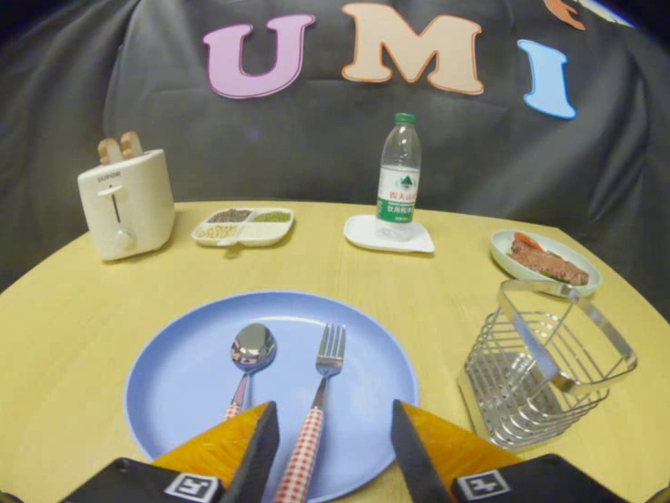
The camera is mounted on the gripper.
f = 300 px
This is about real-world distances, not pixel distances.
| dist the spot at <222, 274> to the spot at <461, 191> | 606 mm |
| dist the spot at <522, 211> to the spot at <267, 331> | 748 mm |
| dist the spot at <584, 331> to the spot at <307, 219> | 493 mm |
